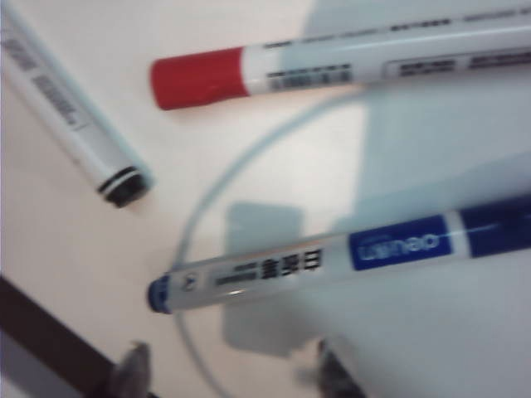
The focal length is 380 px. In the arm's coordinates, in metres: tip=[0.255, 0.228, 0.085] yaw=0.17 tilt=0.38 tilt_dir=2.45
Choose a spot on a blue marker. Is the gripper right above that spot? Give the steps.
Blue marker: pixel (332, 265)
Going straight down, the gripper lands at: (272, 281)
Gap right in the picture ≈ 0.020 m
Gap up in the picture ≈ 0.009 m
Picture right, in the arm's axes = (cos(yaw), sin(yaw)) = (cos(0.17), sin(0.17)) = (0.986, 0.169)
Picture up, in the arm's axes = (-sin(yaw), cos(yaw)) = (-0.169, 0.986)
Move = gap right × picture right + gap up × picture up = 0.020 × (0.986, 0.169) + 0.009 × (-0.169, 0.986) = (0.018, 0.012) m
Goal = tip + move = (0.255, 0.228) + (0.018, 0.012) = (0.273, 0.240) m
Distance to move = √(0.018² + 0.012²) = 0.022 m
Lined up (within 0.02 m)? 0.022 ≥ 0.02, so no
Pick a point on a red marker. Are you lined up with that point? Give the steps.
Red marker: pixel (332, 70)
Going straight down, the gripper lands at: (272, 281)
Gap right in the picture ≈ 0.017 m
Gap up in the picture ≈ 0.068 m
Picture right, in the arm's axes = (cos(yaw), sin(yaw)) = (cos(0.17), sin(0.17)) = (0.986, 0.169)
Picture up, in the arm's axes = (-sin(yaw), cos(yaw)) = (-0.169, 0.986)
Move = gap right × picture right + gap up × picture up = 0.017 × (0.986, 0.169) + 0.068 × (-0.169, 0.986) = (0.005, 0.070) m
Goal = tip + move = (0.255, 0.228) + (0.005, 0.070) = (0.260, 0.298) m
Distance to move = √(0.005² + 0.070²) = 0.070 m
Lined up (within 0.02 m)? 0.070 ≥ 0.02, so no
